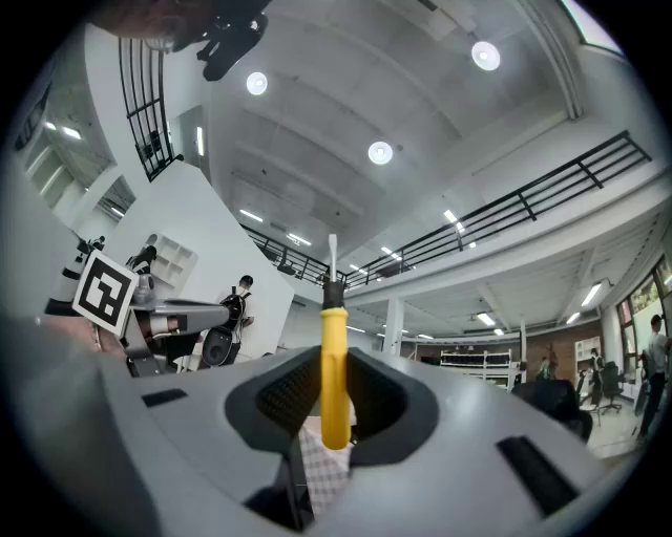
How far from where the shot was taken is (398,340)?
2.738 meters

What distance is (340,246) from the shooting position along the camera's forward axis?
7535 millimetres

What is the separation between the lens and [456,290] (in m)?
2.216

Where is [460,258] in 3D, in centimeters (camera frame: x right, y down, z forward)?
(187.8, -18.0, 207.8)

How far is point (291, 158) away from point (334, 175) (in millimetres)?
1681

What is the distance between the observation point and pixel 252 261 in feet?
9.355

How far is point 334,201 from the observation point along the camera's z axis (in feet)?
20.568

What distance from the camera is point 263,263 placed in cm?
295.8

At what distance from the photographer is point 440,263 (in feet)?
7.798

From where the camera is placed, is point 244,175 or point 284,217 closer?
point 244,175

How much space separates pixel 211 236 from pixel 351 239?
17.430ft

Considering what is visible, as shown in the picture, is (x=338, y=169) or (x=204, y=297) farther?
(x=338, y=169)

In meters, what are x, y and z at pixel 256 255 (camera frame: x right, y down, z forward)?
(-1.586, -0.294, 2.935)

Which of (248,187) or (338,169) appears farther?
(248,187)

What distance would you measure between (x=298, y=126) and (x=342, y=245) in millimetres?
5060

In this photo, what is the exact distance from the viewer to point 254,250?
2.943 meters

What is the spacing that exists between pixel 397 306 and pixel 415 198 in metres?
3.238

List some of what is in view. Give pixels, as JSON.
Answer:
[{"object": "yellow handle", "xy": [335, 369]}]
